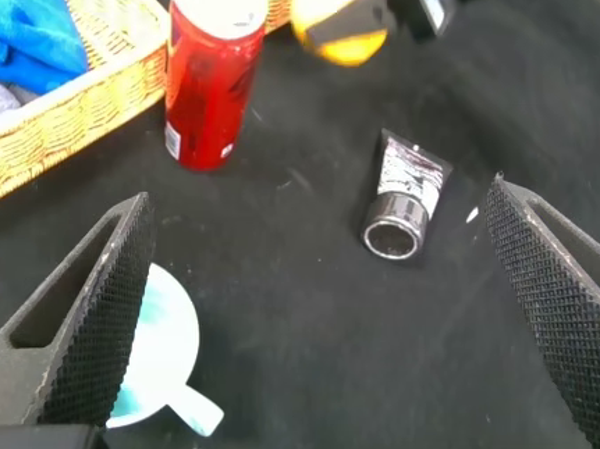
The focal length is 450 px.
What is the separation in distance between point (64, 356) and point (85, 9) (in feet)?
1.314

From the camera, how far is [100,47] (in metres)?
0.373

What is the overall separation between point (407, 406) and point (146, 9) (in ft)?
1.153

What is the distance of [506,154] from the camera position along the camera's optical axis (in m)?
0.469

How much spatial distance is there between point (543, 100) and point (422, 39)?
34.0cm

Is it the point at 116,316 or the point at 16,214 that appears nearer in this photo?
the point at 116,316

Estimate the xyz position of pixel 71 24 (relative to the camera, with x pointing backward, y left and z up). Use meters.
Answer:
(-0.349, 0.183, 0.161)

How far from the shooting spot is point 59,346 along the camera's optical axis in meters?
0.072

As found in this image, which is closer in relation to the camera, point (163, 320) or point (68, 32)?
point (163, 320)

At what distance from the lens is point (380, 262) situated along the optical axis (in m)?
0.373

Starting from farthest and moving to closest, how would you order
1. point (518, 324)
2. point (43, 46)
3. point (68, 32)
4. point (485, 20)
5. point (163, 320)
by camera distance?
1. point (485, 20)
2. point (518, 324)
3. point (68, 32)
4. point (43, 46)
5. point (163, 320)

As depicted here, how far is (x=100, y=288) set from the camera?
84 millimetres

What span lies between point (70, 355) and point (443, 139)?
0.435m

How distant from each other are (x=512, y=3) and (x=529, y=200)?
23.50 inches

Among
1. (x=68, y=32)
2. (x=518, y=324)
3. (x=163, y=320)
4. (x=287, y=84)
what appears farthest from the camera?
(x=287, y=84)

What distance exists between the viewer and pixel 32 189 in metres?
0.313

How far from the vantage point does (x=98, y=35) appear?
374mm

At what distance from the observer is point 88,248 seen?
9.3cm

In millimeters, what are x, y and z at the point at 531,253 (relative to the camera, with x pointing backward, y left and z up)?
(-107, -54, -7)

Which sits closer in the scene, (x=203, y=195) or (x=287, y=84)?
(x=203, y=195)

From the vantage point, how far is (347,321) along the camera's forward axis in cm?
34.1

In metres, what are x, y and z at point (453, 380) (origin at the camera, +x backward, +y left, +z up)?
(-0.347, -0.116, -0.118)

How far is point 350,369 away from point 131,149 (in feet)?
0.775
